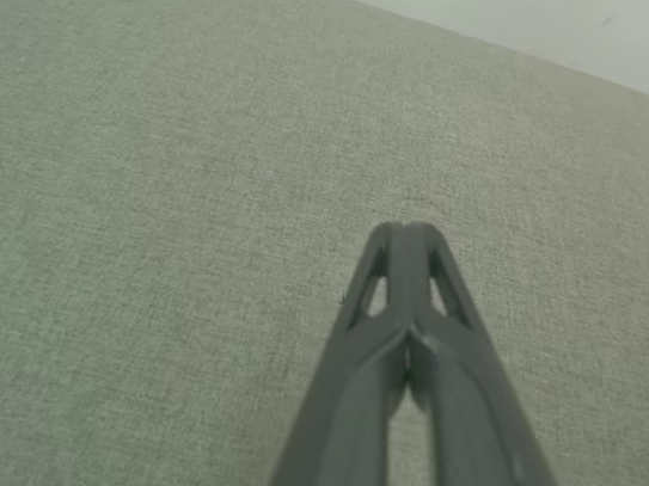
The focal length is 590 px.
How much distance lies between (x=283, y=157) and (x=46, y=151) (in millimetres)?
91

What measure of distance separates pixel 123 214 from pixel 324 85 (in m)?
0.133

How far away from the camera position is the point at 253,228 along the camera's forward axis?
0.717 ft

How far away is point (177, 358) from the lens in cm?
18.1

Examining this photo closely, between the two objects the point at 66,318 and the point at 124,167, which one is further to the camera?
the point at 124,167

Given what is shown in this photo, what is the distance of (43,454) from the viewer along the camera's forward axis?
0.158 meters

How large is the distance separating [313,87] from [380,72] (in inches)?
1.99

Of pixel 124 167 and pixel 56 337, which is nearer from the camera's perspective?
pixel 56 337

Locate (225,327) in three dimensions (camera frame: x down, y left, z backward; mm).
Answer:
(27, 31, -190)

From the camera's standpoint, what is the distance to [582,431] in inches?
7.46

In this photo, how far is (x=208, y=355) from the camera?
18.3 centimetres

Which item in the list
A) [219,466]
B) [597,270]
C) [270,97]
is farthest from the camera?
[270,97]

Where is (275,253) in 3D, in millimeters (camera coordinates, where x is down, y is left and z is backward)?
(4, 17, -213)

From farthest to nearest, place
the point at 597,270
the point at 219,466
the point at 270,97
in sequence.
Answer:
the point at 270,97
the point at 597,270
the point at 219,466

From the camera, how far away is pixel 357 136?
0.271m

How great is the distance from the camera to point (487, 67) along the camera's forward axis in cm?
37.4

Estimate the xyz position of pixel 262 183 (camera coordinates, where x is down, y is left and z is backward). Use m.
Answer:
(-0.024, 0.024, -0.236)

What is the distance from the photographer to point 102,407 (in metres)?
0.168

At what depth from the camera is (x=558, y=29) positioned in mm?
597

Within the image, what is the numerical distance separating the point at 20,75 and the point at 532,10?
514mm

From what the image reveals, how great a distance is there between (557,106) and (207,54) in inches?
8.38

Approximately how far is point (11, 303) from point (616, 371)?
0.207 m
